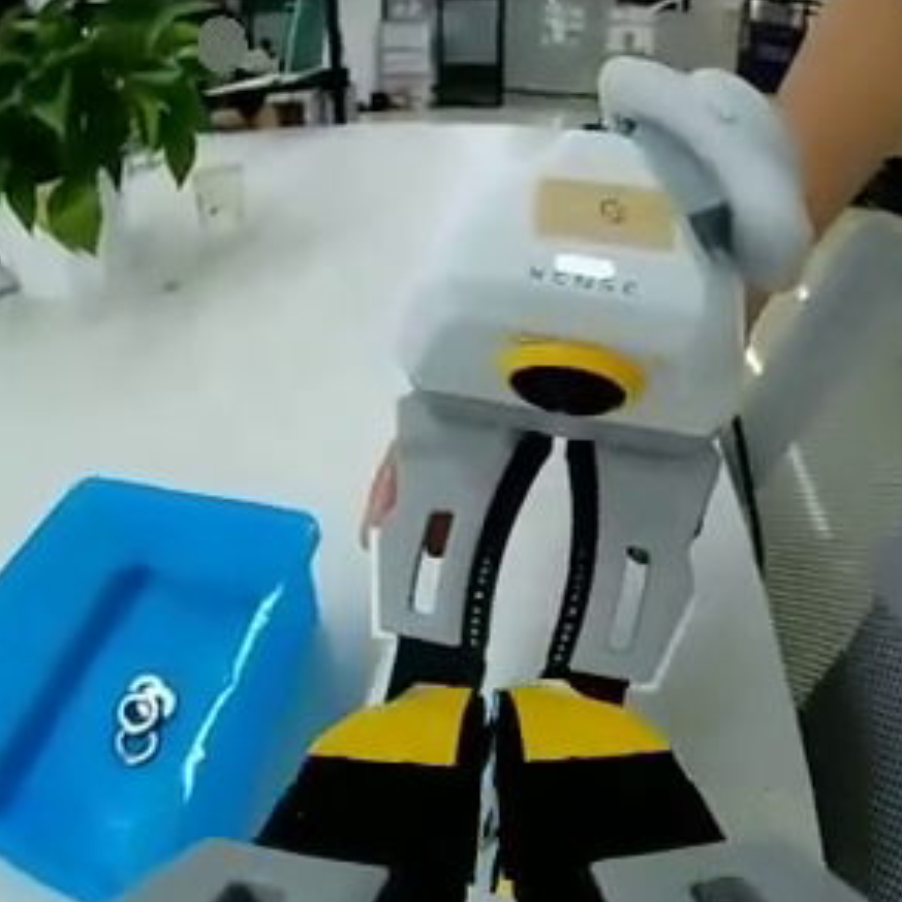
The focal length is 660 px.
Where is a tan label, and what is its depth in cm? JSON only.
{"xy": [599, 212], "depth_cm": 12.0}
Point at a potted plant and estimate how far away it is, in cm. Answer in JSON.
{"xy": [82, 82], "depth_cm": 44.0}
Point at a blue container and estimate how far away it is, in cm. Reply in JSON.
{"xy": [110, 717], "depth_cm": 20.5}
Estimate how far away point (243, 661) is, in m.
0.190
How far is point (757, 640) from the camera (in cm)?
25.4
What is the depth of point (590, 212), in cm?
12.0
